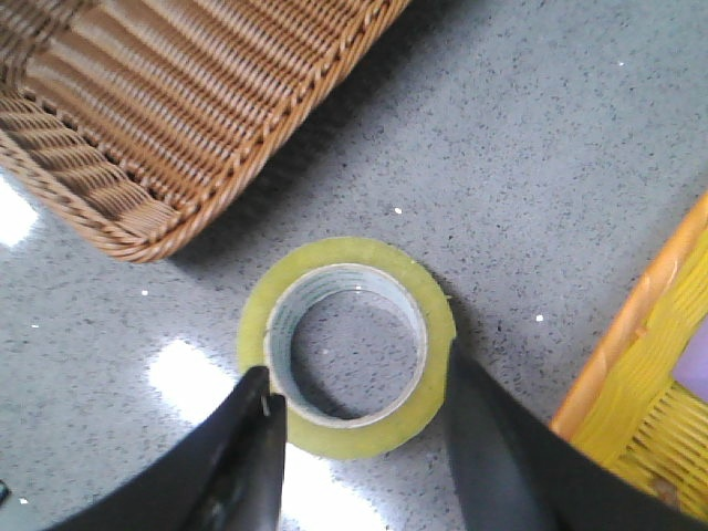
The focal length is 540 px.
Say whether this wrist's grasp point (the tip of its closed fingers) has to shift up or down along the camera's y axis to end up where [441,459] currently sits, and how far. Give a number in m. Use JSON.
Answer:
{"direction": "down", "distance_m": 0.080}

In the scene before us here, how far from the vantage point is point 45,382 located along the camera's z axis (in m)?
0.330

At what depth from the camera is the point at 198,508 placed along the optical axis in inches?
2.62

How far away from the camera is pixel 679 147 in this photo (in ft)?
1.095

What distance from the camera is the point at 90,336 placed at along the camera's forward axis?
1.099ft

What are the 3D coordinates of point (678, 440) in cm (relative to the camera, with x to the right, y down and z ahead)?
(16.6, 9.5, 27.8)

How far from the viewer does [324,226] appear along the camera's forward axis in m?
0.342

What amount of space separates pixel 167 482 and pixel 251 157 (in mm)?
229

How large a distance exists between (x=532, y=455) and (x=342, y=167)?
28.9 centimetres

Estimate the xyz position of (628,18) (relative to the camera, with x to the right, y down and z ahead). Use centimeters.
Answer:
(18.4, -15.5, 36.3)

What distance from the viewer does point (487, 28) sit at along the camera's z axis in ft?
1.218

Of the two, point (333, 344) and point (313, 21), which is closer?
point (333, 344)

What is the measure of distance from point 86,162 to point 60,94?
0.235 feet

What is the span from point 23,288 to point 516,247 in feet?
1.010

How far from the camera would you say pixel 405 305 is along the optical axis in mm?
293

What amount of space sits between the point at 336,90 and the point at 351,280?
0.140 meters

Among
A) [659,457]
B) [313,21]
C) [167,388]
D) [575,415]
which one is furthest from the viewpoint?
[313,21]

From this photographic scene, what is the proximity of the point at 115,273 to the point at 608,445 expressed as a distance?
0.294 m

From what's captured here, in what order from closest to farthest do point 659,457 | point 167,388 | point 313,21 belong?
point 659,457 < point 167,388 < point 313,21

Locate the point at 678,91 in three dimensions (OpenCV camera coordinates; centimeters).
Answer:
(20.6, -10.1, 34.4)

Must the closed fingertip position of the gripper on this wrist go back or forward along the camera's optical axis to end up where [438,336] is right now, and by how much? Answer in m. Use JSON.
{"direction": "forward", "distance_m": 0.151}

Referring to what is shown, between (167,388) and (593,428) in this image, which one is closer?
(593,428)

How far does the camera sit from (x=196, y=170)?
0.344 metres

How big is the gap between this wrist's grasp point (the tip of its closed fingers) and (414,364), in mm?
201

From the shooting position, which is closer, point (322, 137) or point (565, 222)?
point (565, 222)

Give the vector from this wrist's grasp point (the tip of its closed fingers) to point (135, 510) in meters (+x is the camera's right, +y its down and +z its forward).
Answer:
(-0.029, -0.001, -0.050)

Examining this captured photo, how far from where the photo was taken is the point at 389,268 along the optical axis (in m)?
0.280
